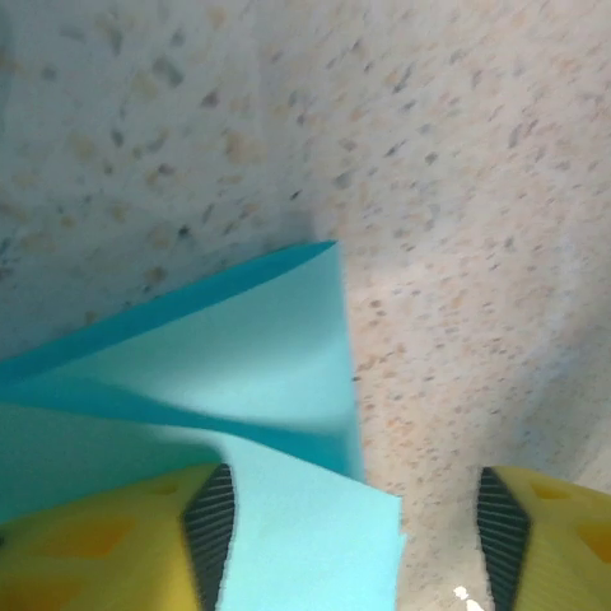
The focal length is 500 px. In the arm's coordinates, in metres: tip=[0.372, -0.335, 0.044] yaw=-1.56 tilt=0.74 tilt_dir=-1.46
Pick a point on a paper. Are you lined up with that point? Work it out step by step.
Paper: pixel (242, 353)
Where the gripper would land if it went straight down: (281, 426)
Gap right in the image ≈ -0.008 m
Gap up in the image ≈ 0.022 m
Image right, in the arm's axes = (cos(yaw), sin(yaw)) = (cos(-1.56), sin(-1.56)) = (0.011, -1.000)
Image up, in the arm's axes = (-sin(yaw), cos(yaw)) = (1.000, 0.011)
Move = gap right × image right + gap up × image up = -0.008 × (0.011, -1.000) + 0.022 × (1.000, 0.011) = (0.022, 0.008) m
Goal = tip + move = (0.372, -0.335) + (0.022, 0.008) = (0.394, -0.327) m
Length of the move = √(0.022² + 0.008²) = 0.023 m
Lined up (within 0.02 m)? 0.023 ≥ 0.02, so no
